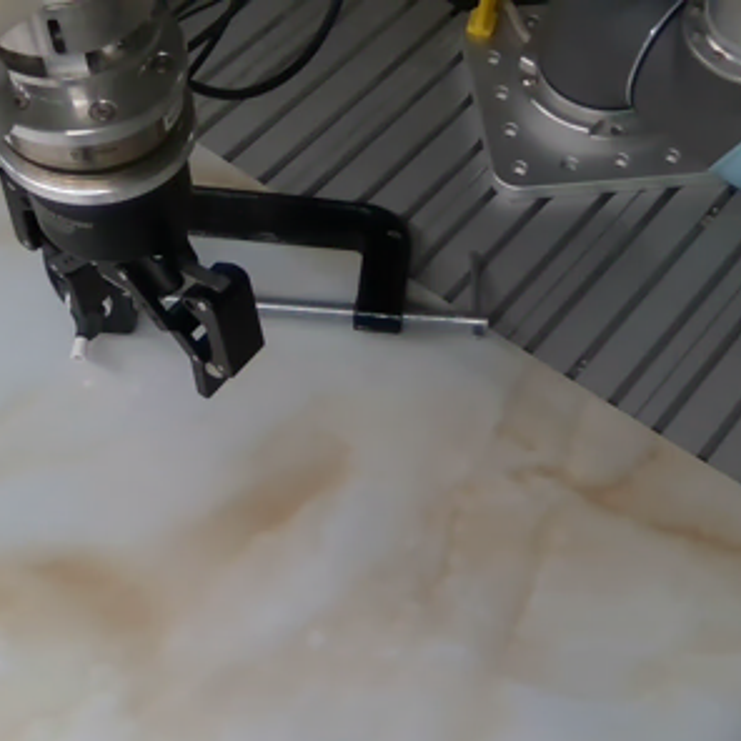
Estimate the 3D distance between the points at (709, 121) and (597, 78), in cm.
12.2
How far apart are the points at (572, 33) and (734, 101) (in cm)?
16.3
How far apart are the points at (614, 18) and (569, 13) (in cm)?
4.1
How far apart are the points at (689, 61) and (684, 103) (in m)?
0.038
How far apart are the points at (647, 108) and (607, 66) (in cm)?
4.8
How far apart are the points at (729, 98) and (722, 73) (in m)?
0.022
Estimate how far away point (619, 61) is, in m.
0.924
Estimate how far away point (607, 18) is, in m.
0.915
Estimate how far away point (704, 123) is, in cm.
88.8
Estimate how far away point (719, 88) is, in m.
0.851
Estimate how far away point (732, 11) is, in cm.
80.2
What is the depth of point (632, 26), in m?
0.906
